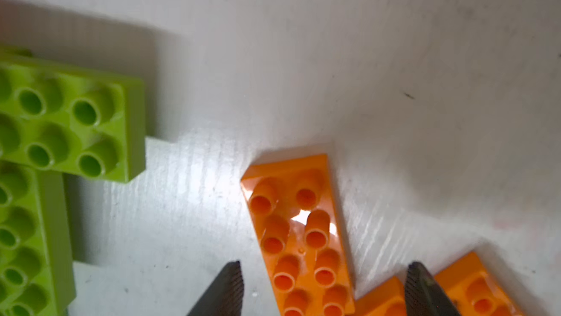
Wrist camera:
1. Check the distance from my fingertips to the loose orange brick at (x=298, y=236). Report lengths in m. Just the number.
0.019
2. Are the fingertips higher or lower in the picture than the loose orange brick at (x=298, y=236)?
lower
